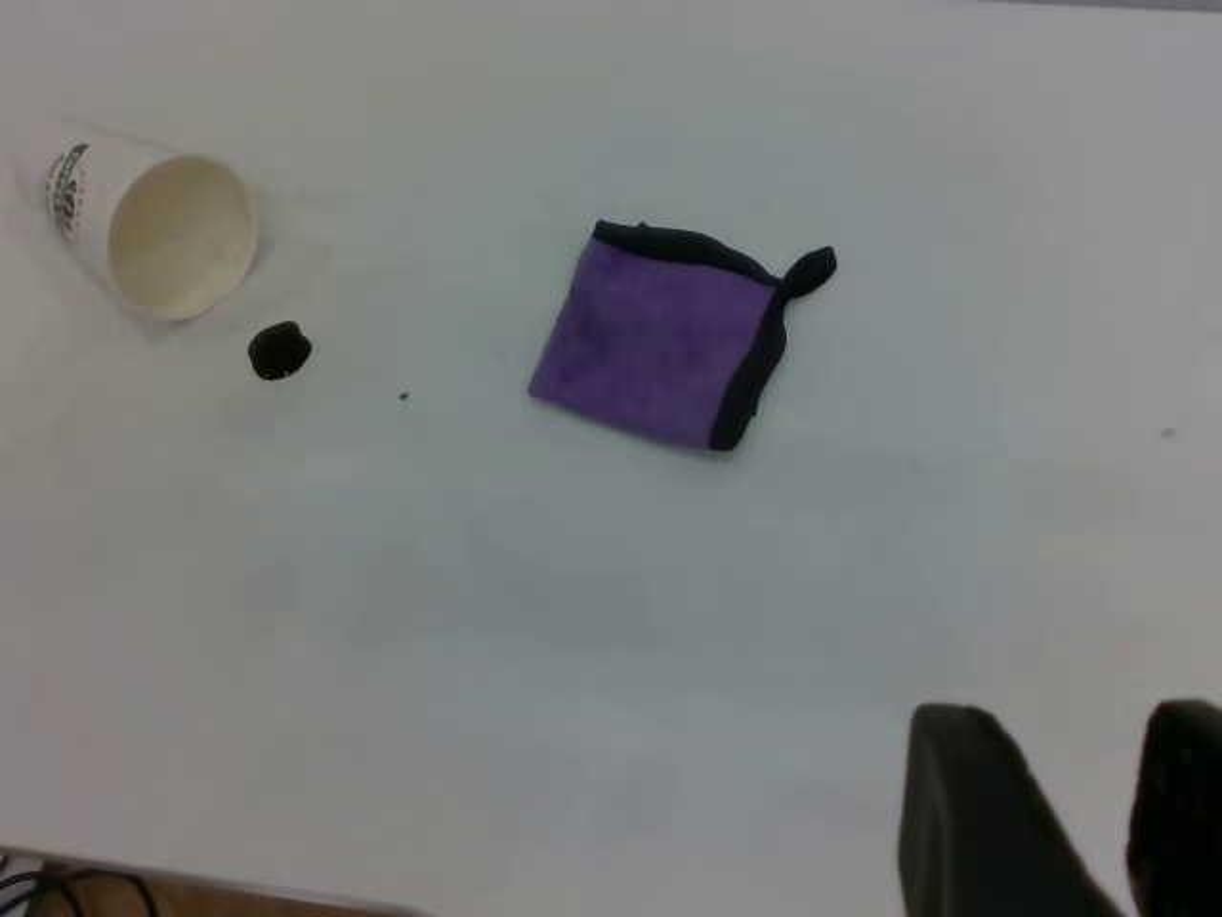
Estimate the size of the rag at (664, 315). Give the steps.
True size ≈ 12.0 cm
Edges: (572, 279), (778, 361)
Apparent size = √((778 − 572)² + (361 − 279)²) = 222 px
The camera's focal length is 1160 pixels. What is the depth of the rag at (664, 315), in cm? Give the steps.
Distance from the camera = focal length × true size ÷ apparent size = 1160 × 12.0 ÷ 222 = 62.7 cm
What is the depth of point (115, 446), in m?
0.59
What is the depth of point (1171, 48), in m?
0.69
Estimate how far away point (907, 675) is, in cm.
49.9
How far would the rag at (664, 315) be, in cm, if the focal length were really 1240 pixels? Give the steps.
Distance from the camera = focal length × true size ÷ apparent size = 1240 × 12.0 ÷ 222 = 67.0 cm
